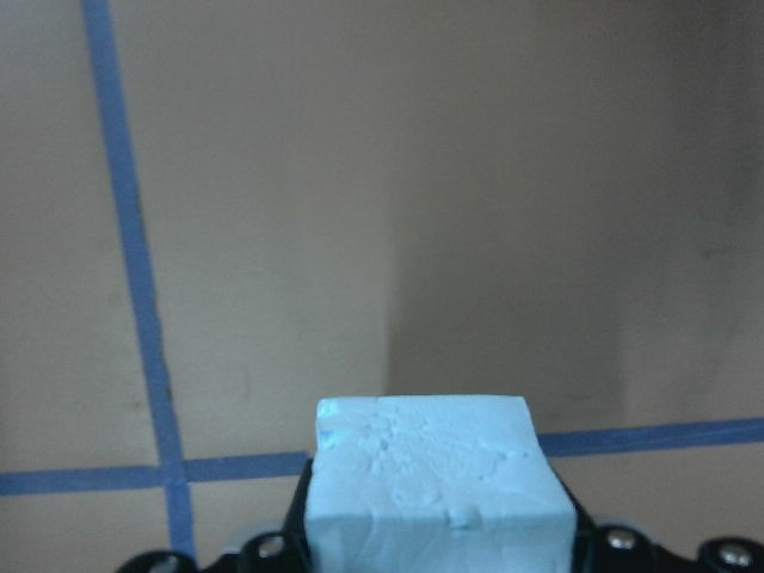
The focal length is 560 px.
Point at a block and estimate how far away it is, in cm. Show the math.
Position in the image: (431, 484)
Opposite edges: (310, 484), (560, 484)
Span in pixels = 560 − 310 = 250 px
Actual span ≈ 5.6 cm
Depth = focal length × actual span / span in pixels = 560 × 5.6 / 250 = 12.5 cm
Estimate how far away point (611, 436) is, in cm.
20.9
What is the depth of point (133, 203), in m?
0.205
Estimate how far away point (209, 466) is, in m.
0.218
